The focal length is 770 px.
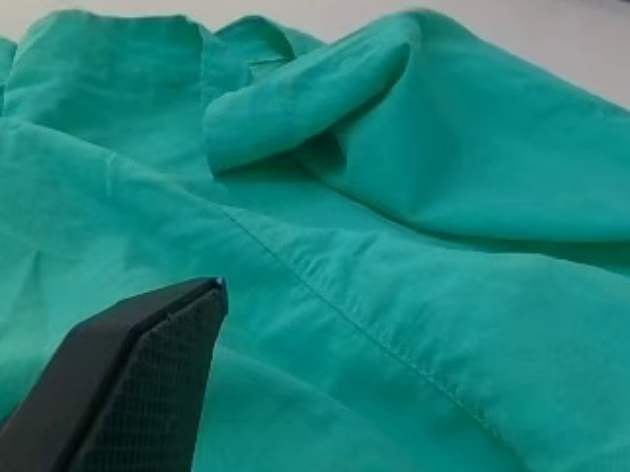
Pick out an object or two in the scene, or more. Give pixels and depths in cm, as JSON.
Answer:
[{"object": "cloth", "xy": [435, 348], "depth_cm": 17.9}]

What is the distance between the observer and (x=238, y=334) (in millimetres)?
200

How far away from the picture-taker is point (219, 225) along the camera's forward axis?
0.732ft

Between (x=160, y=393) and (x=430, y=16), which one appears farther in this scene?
(x=430, y=16)

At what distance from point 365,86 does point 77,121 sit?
0.346 feet

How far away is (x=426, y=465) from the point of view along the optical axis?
163mm

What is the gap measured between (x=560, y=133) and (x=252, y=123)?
0.115 m

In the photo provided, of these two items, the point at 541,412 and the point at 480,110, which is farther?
the point at 480,110

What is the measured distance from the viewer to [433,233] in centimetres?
25.4

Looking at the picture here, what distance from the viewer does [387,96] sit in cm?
26.1

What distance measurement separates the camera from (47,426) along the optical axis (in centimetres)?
7.0

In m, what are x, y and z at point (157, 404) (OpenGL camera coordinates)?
(-0.016, -0.017, -0.082)

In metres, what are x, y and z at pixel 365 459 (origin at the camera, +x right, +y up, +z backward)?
(0.011, -0.046, -0.159)

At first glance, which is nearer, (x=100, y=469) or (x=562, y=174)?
(x=100, y=469)

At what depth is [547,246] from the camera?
0.249 meters

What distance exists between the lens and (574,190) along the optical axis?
0.862 feet

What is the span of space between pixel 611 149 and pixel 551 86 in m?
0.035

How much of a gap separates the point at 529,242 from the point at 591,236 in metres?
0.021
